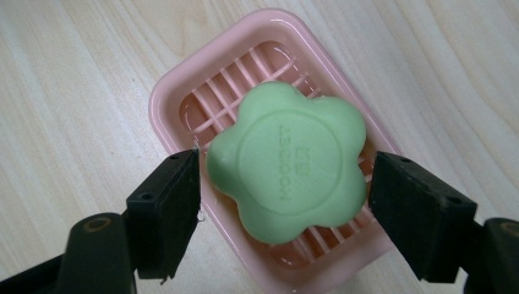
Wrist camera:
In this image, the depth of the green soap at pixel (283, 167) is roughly 9.8 cm.
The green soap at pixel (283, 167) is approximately 5.7 cm in width.
